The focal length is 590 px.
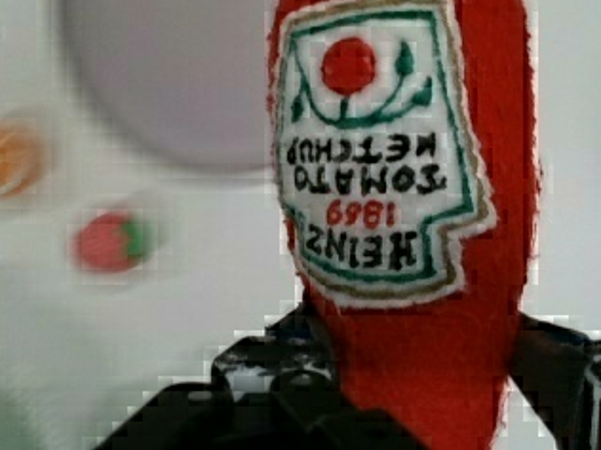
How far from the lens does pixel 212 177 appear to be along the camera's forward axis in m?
0.457

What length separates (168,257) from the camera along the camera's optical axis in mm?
456

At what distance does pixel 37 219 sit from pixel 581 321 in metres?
0.420

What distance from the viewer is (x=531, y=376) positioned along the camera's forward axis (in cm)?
14.9

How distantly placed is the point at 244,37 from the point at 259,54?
18mm

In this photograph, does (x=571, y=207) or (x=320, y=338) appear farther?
(x=571, y=207)

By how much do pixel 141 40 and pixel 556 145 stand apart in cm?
32.8

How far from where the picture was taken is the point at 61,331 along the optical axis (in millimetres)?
458

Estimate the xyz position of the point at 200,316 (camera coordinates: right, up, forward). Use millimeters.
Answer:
(-77, -70, 452)

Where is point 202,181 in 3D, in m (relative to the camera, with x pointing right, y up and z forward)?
(-0.076, 0.034, 0.457)

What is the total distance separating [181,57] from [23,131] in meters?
0.138

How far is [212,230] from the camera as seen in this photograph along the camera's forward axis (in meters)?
0.456

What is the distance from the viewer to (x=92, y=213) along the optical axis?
46.0cm

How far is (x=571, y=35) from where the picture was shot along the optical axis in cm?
44.4

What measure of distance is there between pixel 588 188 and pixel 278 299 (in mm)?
246

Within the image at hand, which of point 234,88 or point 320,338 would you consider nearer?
point 320,338

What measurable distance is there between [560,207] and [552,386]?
1.105 feet

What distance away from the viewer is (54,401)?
0.454 meters

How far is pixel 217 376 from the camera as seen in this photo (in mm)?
116

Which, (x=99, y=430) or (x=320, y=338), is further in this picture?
(x=99, y=430)

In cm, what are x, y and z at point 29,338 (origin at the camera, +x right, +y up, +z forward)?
(-21.1, -8.9, 45.9)
